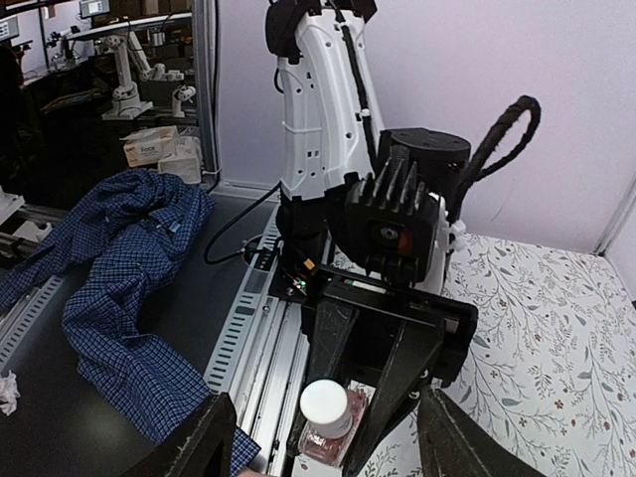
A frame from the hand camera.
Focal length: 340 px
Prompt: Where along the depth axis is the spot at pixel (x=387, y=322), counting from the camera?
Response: The depth is 0.168 metres.

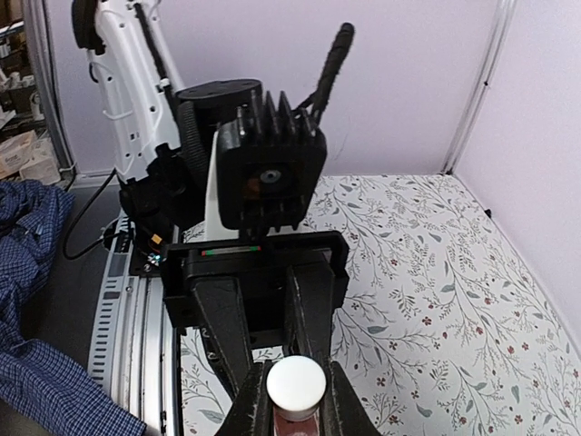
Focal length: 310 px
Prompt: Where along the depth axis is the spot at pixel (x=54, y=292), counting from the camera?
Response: The depth is 0.402 metres.

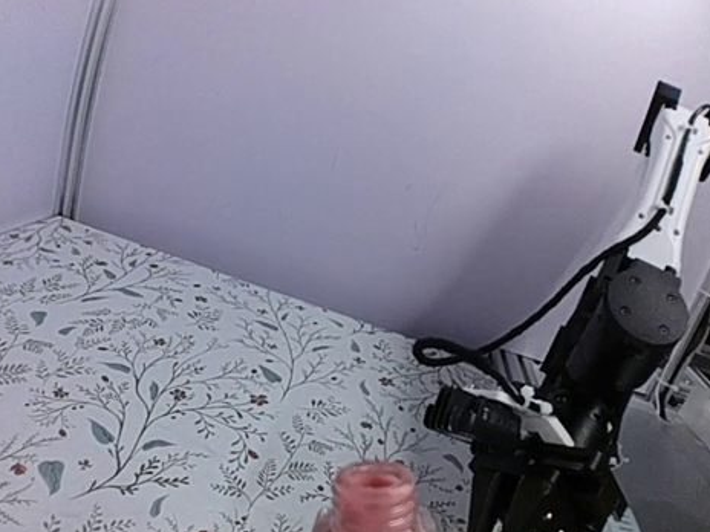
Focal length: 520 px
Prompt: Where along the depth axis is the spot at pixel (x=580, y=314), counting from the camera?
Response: The depth is 0.368 metres.

